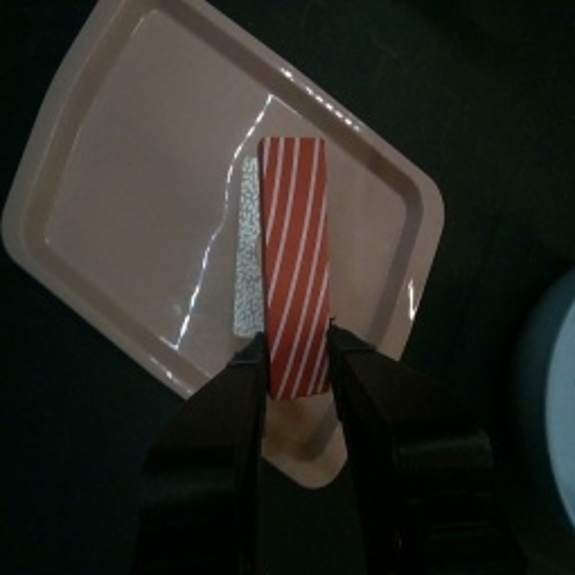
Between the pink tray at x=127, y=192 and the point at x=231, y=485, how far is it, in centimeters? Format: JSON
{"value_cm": 17.0}
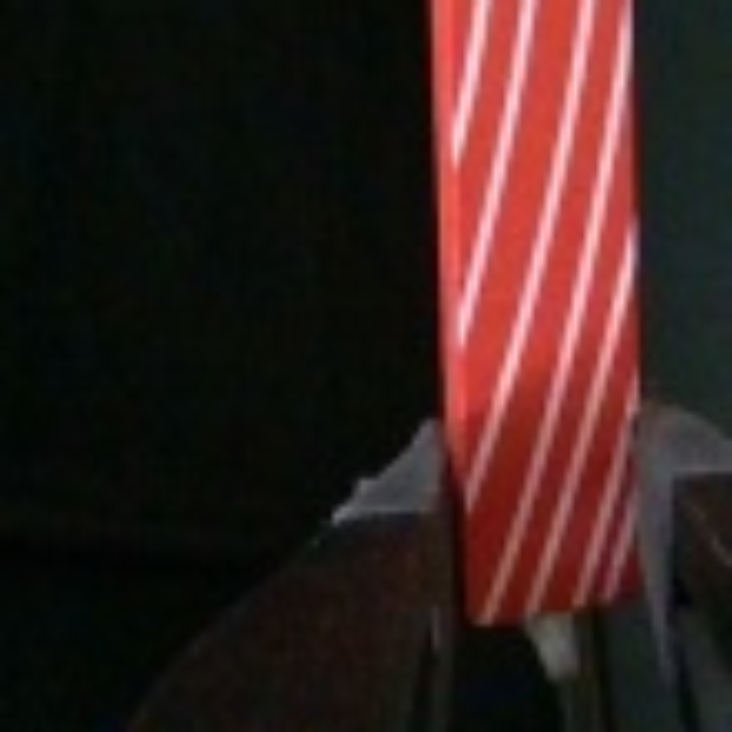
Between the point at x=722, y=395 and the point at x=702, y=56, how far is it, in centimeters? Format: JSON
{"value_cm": 14.7}
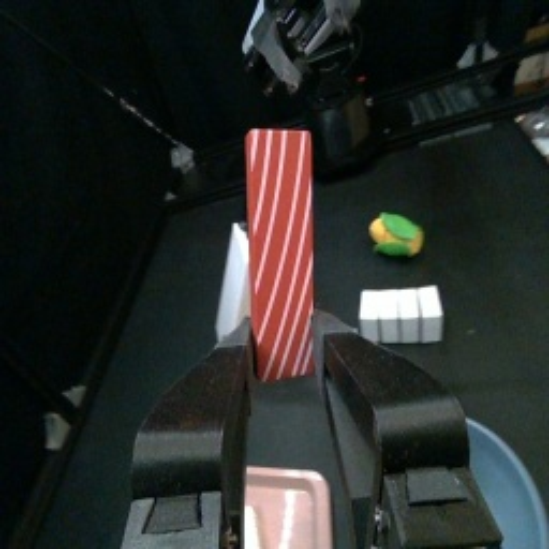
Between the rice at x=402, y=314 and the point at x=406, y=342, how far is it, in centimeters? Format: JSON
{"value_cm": 3.2}
